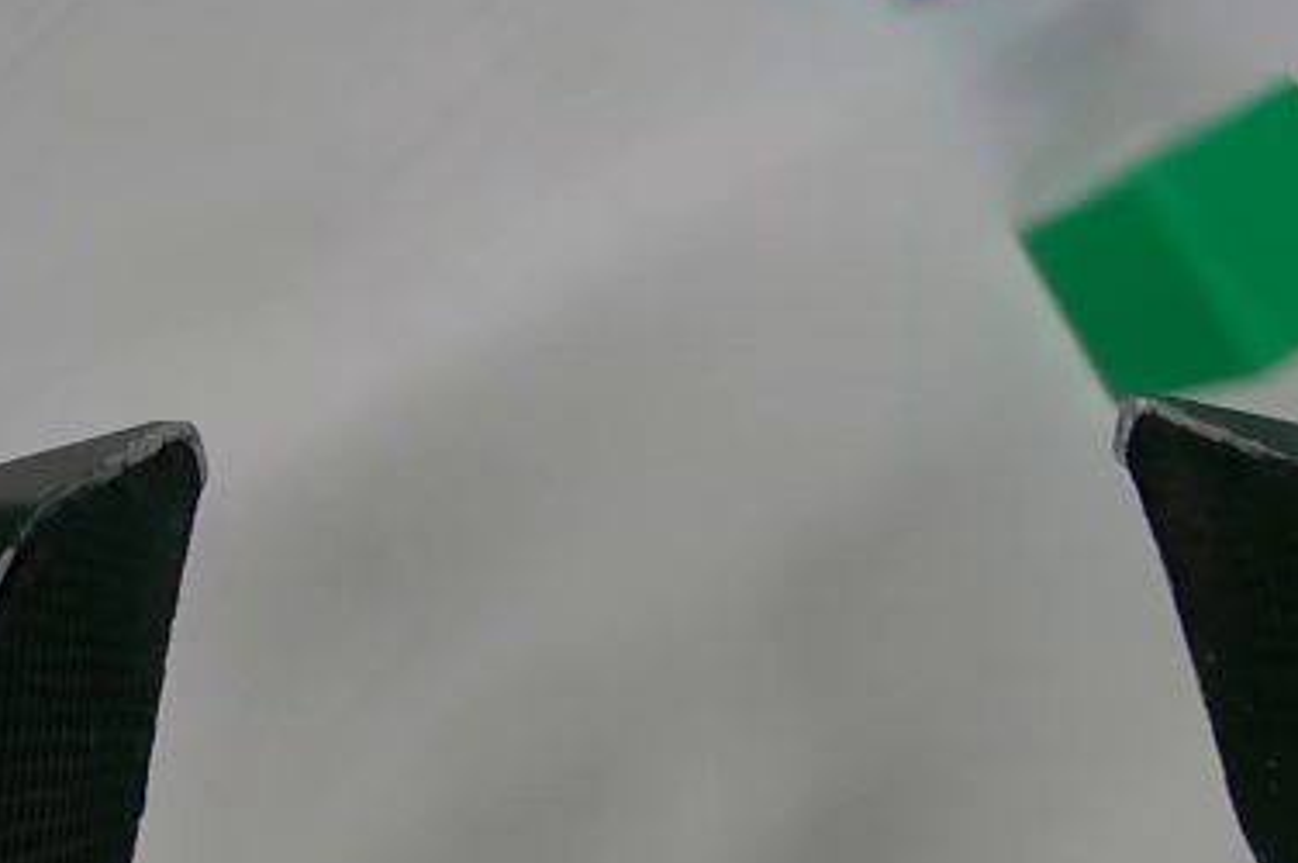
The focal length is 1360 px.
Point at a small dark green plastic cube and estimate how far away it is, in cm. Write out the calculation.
Location: (1244, 243)
Endpoints: (1161, 155), (1281, 361)
Apparent size = sqrt((1281 - 1161)^2 + (361 - 155)^2) = 238 px
Real size ≈ 2.8 cm
Depth = focal length * real size / apparent size = 1360 * 2.8 / 238 = 16.0 cm
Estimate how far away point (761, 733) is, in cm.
15.7
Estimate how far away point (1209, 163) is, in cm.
16.4
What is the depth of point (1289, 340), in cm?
16.1
